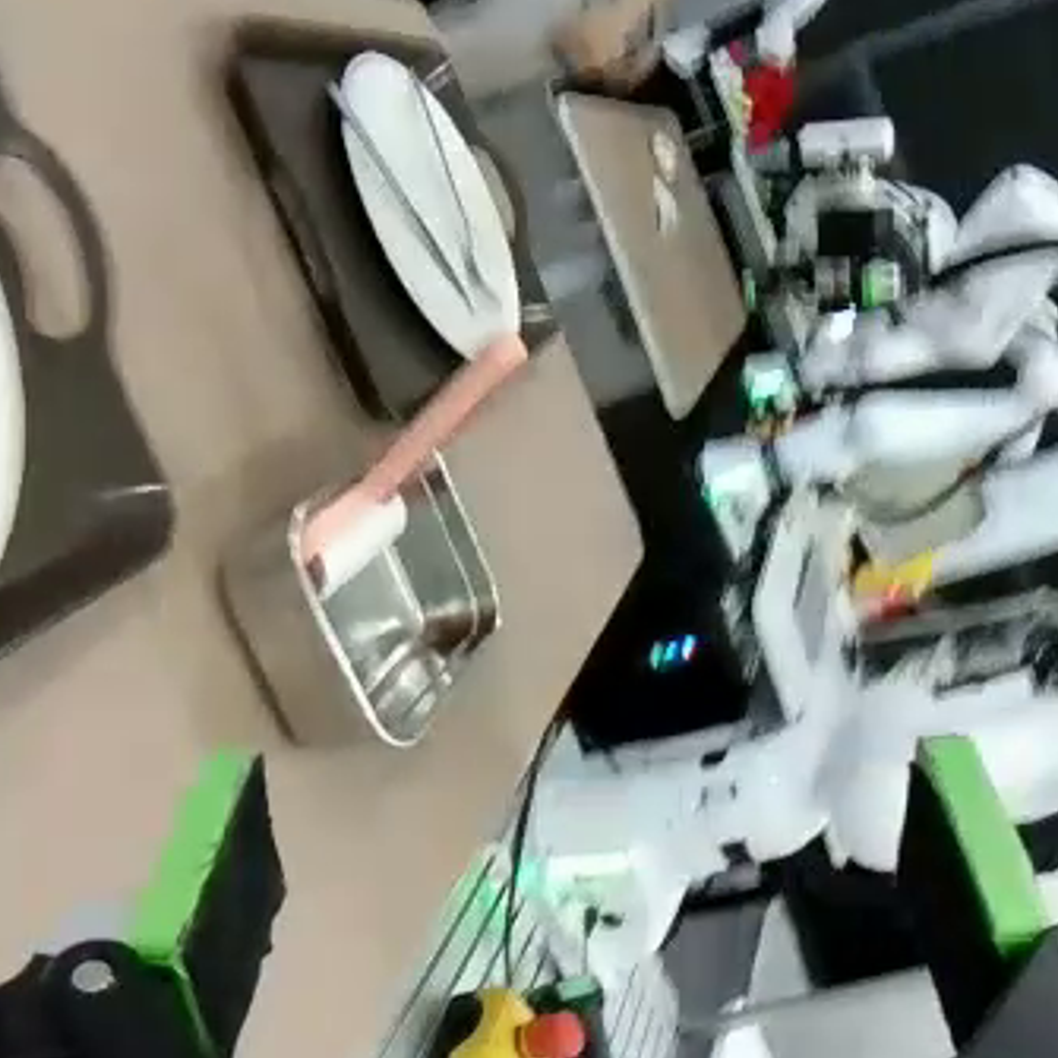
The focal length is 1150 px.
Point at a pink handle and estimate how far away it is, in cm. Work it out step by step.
Position in the image: (503, 355)
Edge pixels: (303, 559), (517, 340)
Size in the image = √((517 - 303)² + (559 - 340)²) = 306 px
Real size ≈ 14.0 cm
Distance from the camera = focal length · real size / size in the image = 1150 · 14.0 / 306 = 52.6 cm
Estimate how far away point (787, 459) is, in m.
2.14
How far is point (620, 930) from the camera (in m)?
1.04
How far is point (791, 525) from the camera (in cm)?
250.1
